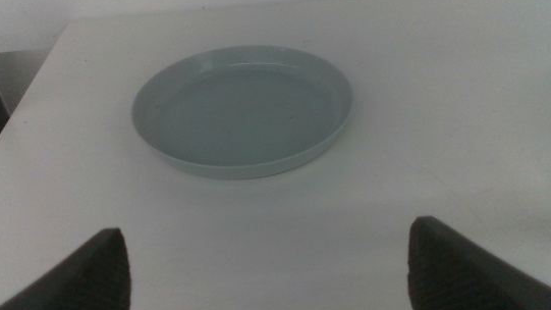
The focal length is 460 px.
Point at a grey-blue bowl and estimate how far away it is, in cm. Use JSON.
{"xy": [240, 111], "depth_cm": 40.7}
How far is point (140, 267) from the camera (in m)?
0.278
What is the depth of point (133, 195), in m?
0.330
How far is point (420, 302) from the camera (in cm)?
11.3
